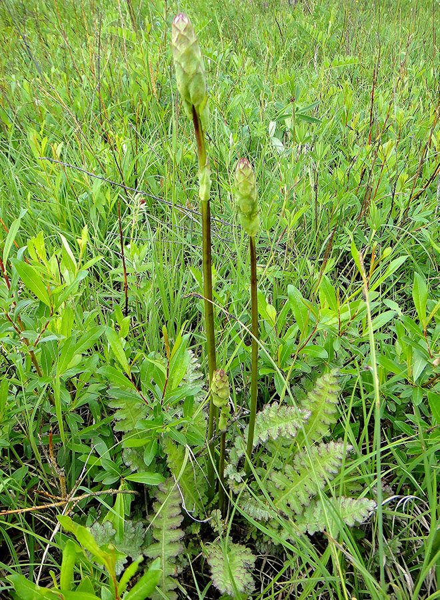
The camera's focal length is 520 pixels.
distance from camera to the second flower spike seen at (247, 197) = 50.9 cm.
depth reading for the green flower bud cluster seen at (189, 69) = 47.0 cm.
camera depth of the thick green stem seen at (209, 301) = 57.5 cm.
